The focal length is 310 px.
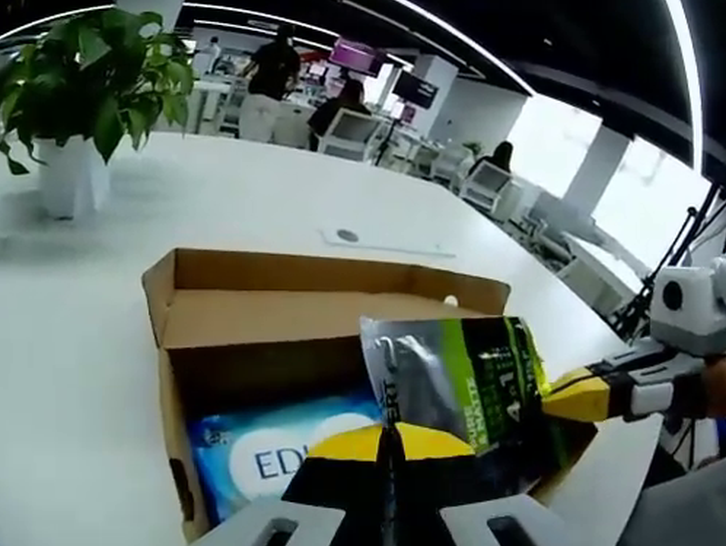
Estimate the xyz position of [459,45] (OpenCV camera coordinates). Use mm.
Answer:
(1734, -4452, 4579)

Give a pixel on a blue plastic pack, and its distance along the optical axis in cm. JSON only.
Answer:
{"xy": [280, 453], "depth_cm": 16.6}

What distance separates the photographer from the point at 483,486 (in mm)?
57

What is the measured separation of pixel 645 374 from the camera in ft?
0.436

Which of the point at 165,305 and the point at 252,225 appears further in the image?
the point at 252,225

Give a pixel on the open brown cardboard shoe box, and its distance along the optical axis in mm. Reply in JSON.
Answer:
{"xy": [267, 314], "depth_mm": 225}

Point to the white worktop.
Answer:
(47,321)

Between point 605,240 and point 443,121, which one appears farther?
point 443,121

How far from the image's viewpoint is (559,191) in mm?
4351

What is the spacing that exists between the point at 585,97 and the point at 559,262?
10.497ft

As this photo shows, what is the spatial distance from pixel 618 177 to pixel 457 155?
9.234ft

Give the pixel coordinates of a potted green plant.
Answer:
(67, 89)

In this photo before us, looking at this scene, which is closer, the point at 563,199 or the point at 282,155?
the point at 282,155

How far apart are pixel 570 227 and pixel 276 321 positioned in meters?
5.059

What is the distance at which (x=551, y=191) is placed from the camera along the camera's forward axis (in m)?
4.450

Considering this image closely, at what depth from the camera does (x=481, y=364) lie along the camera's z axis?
15.4 centimetres

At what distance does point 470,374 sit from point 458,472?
88 mm

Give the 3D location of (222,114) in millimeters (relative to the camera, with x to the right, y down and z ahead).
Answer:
(-1365, -1505, 2439)

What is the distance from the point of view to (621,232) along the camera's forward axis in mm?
3469

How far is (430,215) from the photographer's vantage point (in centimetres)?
80.7

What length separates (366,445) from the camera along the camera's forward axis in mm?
86
